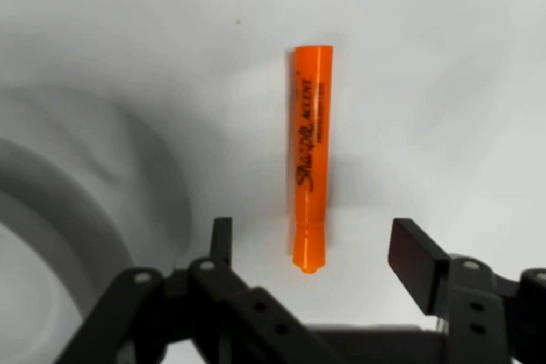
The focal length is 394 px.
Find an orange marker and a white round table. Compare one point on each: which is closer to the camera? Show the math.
Orange marker: pixel (313, 156), depth: about 19.8 cm
White round table: pixel (493, 140), depth: about 21.9 cm
Compare the depths: 19.8 < 21.9
Answer: orange marker
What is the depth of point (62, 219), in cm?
21.1
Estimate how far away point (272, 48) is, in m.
0.195
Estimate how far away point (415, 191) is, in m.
0.224
